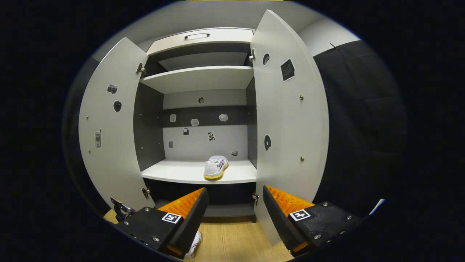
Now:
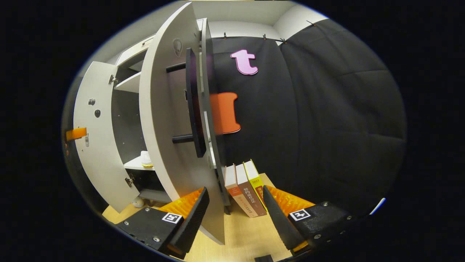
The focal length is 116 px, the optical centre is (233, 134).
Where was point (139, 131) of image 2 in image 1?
[158, 137]
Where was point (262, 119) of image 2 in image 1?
hidden
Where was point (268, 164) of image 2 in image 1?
hidden
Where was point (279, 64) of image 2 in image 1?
hidden
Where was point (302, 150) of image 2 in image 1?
hidden
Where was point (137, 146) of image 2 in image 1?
[155, 153]
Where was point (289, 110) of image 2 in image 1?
hidden
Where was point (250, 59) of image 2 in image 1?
hidden
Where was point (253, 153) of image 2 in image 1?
hidden
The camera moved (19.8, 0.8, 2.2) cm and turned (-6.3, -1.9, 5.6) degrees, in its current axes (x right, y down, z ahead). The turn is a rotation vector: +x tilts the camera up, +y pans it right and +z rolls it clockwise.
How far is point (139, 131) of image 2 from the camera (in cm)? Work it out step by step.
Match in image 1: (158, 137)
Lens distortion: too large to triangulate
Depth by eye ≈ 57.8 cm
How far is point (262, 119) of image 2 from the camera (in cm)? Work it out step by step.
Match in image 1: hidden, so can't triangulate
Depth by eye ≈ 80.5 cm
